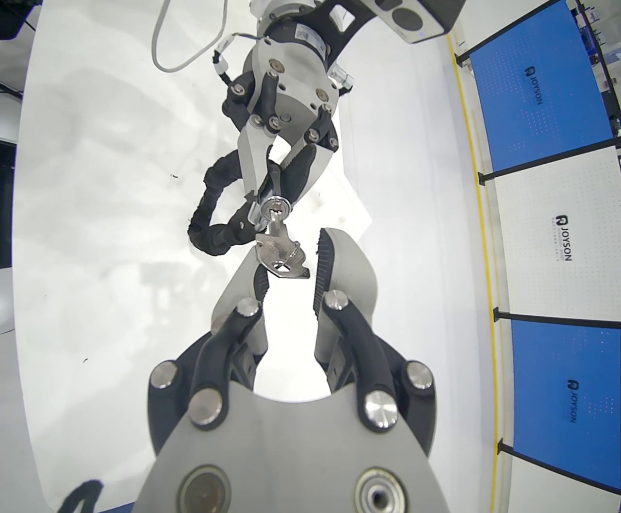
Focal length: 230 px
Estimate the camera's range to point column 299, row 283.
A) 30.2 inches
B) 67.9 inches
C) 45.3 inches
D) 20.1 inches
D

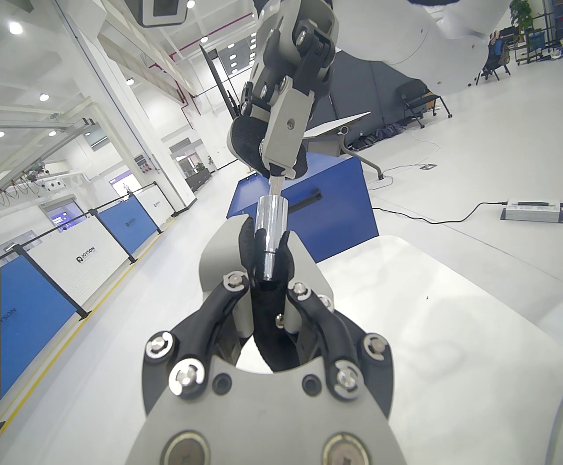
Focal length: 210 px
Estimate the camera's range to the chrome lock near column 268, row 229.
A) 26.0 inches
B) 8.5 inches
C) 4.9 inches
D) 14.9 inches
C

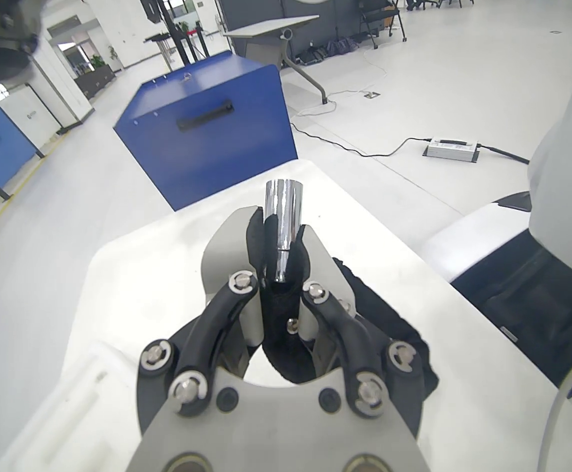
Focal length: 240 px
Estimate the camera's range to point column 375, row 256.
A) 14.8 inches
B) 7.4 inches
A

